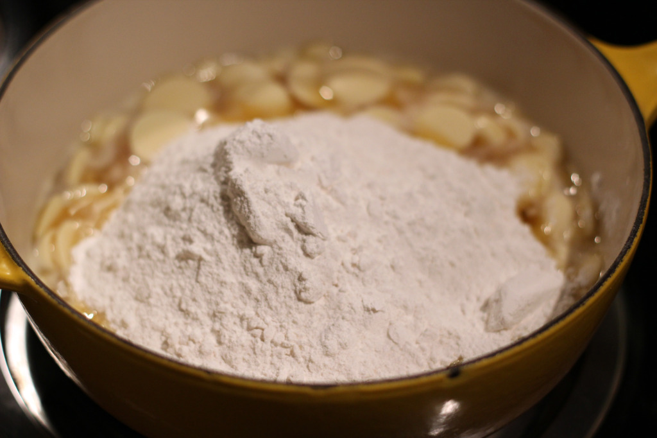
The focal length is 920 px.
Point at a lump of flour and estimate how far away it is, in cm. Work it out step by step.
Location: (316, 255)
Edge pixels: (76, 247), (552, 263)
Apparent span = √((552 − 76)² + (263 − 247)²) = 476 px
Real span ≈ 17.5 cm
Distance = focal length × real span / apparent span = 920 × 17.5 / 476 = 33.8 cm
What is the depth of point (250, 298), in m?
0.326
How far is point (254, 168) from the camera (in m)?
0.342
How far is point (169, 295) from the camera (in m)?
0.333
